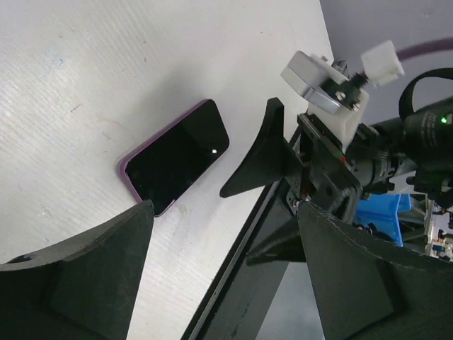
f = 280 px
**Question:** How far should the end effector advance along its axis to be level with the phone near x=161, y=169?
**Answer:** 0.105 metres.

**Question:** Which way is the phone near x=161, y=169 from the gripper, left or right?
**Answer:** Left.

